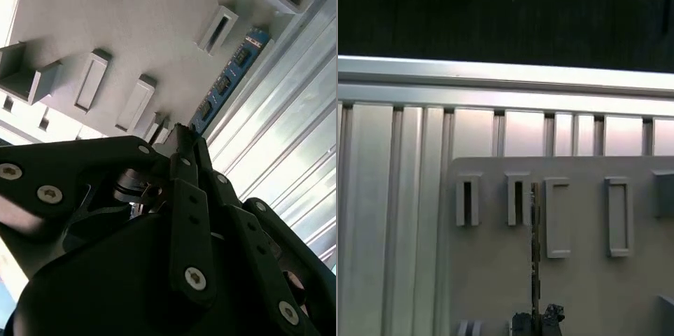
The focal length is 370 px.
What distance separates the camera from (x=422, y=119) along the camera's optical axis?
0.294 m

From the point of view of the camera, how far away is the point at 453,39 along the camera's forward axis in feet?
3.692

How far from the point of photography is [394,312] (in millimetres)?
285

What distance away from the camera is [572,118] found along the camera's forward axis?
297 mm

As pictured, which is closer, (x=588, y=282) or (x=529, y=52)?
(x=588, y=282)

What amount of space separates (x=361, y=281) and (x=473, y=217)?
4.18 inches

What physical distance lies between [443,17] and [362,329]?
102.8 centimetres

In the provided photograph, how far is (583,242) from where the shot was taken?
0.284 m

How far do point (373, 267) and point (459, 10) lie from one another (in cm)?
101.2

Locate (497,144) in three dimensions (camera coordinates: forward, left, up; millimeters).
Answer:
(295, 7, 18)

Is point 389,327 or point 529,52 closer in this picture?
point 389,327

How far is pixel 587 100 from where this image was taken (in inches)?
11.68

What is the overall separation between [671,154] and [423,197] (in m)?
0.200

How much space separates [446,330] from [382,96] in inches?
7.36

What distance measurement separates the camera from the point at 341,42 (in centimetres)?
111.9

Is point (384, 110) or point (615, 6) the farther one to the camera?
point (615, 6)

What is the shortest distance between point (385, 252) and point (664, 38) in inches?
45.11

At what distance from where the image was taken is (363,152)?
29.0cm

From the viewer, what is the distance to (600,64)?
44.66 inches

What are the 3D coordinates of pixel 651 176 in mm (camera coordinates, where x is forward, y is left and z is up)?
(289, -114, -7)

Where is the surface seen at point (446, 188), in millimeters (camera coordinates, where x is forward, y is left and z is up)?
(292, 47, -16)
